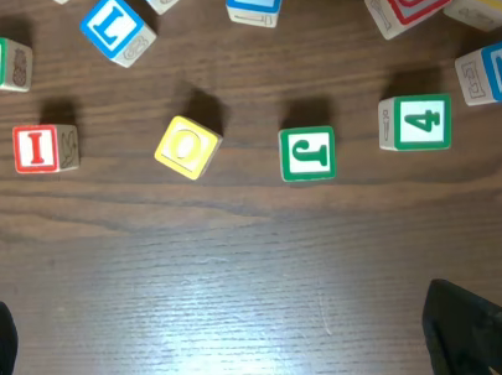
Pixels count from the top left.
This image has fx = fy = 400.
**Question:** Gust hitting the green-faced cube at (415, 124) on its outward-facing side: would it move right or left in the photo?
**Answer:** Left

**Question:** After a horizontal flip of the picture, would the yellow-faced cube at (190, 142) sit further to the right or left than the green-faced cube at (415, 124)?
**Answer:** Right

